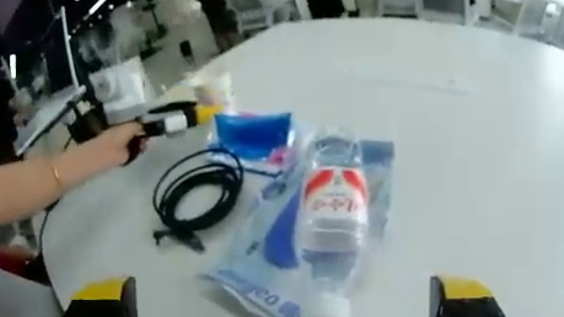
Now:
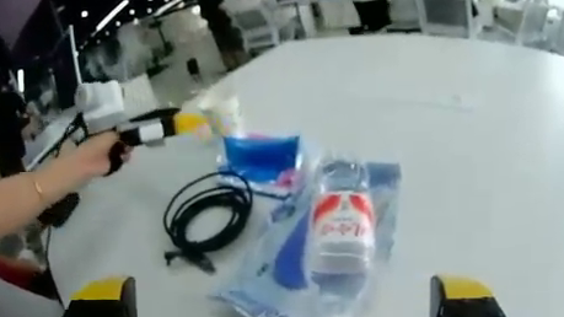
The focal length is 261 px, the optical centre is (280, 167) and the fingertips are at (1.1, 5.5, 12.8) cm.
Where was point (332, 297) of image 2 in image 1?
[323, 276]
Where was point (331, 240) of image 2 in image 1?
[323, 215]
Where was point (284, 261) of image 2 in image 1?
[275, 238]
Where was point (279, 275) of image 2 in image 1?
[270, 254]
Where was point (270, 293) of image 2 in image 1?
[260, 272]
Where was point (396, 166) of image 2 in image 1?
[390, 144]
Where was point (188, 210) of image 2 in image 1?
[178, 188]
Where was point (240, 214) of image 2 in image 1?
[230, 191]
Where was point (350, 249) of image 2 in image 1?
[343, 225]
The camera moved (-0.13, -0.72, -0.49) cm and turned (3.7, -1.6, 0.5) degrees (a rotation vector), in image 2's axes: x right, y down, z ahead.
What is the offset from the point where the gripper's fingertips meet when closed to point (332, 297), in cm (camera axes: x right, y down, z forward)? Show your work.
Match in image 1: (323, 276)
Lens distortion: too large to triangulate
Depth by eye ≈ 19.0 cm
Right of the camera ≈ 4.2 cm
Down from the camera ≈ 10.6 cm
Offset = (right, down, depth) - fingertips = (4.2, 10.6, 19.0) - (1.1, 5.5, 12.8) = (3.1, 5.1, 6.2) cm
Would closing now pinch that exact spot? no
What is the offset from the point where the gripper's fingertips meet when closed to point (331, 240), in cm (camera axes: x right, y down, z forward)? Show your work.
Match in image 1: (323, 215)
Lens distortion: small
Corrected for the turn = (323, 215) rotated by (-3.7, 1.6, -0.5) degrees = (332, 233)
Disparity in y = 233 - 240 = -7 px, too small to triangulate
Depth by eye ≈ 17.3 cm
Right of the camera ≈ 3.5 cm
Down from the camera ≈ 5.1 cm
Offset = (right, down, depth) - fingertips = (3.5, 5.1, 17.3) - (1.1, 5.5, 12.8) = (2.4, -0.4, 4.5) cm
Would closing now pinch that exact spot? no
